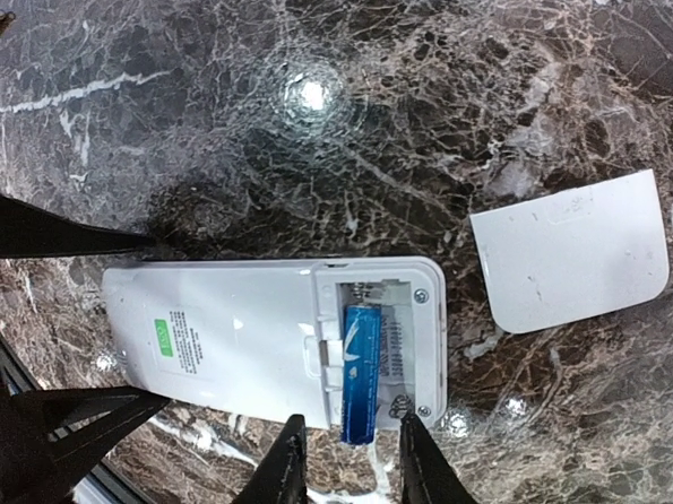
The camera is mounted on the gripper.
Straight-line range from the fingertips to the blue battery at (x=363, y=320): 31mm.
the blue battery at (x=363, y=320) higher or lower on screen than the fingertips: Higher.
